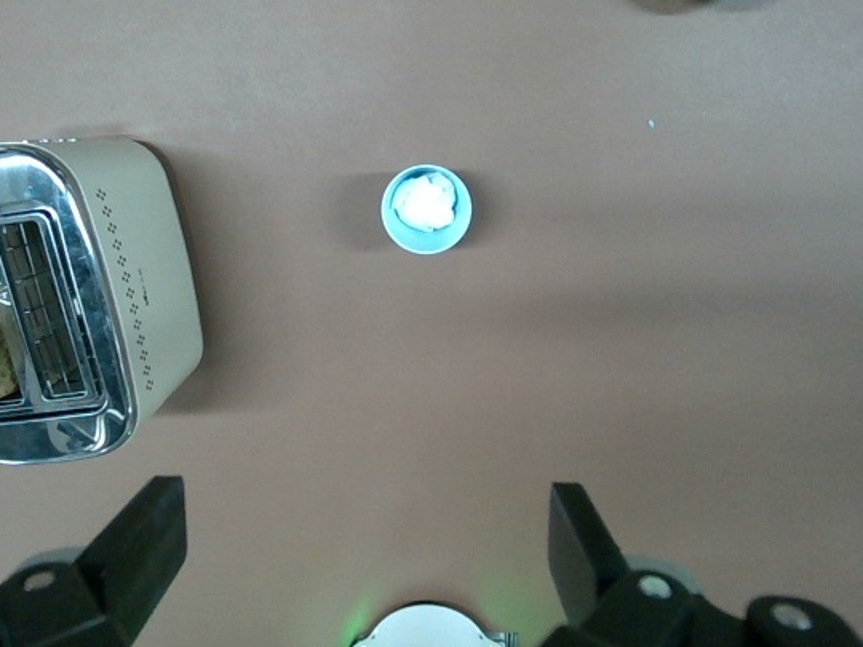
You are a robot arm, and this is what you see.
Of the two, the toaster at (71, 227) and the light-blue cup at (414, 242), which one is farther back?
My answer is the light-blue cup.
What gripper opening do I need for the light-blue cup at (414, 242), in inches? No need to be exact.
Looks like 3 inches.
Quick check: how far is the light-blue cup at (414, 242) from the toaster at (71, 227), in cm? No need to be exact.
Roughly 28 centimeters.
